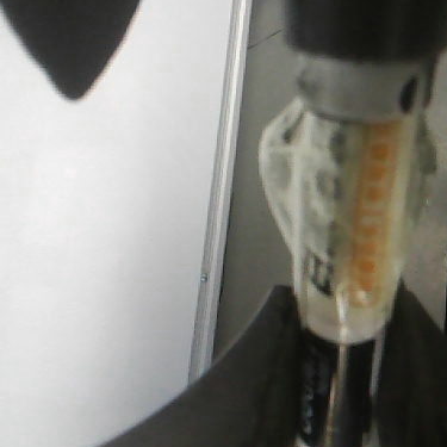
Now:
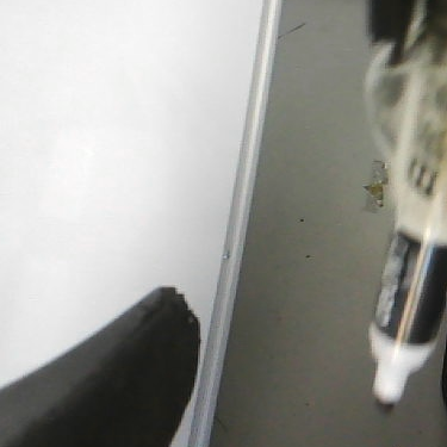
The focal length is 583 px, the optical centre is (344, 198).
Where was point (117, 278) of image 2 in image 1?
[91, 307]
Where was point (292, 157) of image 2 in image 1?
hidden
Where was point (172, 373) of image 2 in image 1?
on the gripper
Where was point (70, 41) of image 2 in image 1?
[25, 69]
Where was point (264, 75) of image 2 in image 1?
[233, 88]
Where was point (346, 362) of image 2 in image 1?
hidden
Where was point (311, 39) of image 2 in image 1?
hidden
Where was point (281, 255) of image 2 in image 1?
[273, 262]
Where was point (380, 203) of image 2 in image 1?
hidden
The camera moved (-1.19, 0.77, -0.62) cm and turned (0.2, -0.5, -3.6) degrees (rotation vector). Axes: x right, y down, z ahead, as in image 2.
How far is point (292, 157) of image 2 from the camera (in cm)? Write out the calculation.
In image 1: hidden, so can't triangulate
Depth ~ 111.1 cm
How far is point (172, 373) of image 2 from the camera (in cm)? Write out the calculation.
In image 1: it moves with the camera, so can't triangulate
Depth ~ 11.0 cm
